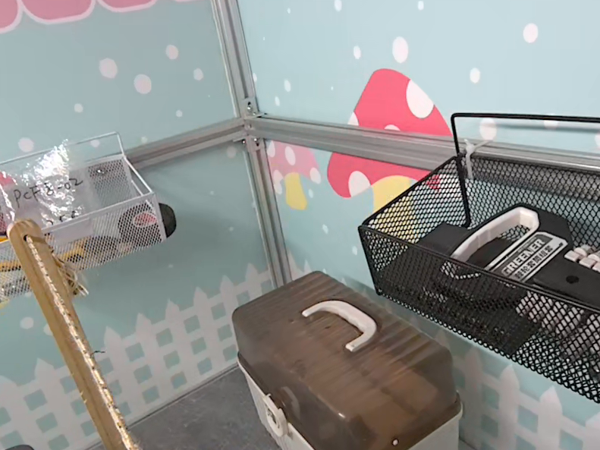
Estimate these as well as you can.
[INFO] pixel <375, 83> or pixel <300, 255> in front: pixel <375, 83>
[INFO] pixel <440, 18> or pixel <592, 379> in front: pixel <592, 379>
[INFO] pixel <547, 412> or pixel <328, 58> in front: pixel <547, 412>
[INFO] lens-to-pixel <158, 428> distance (centimetres): 88.9
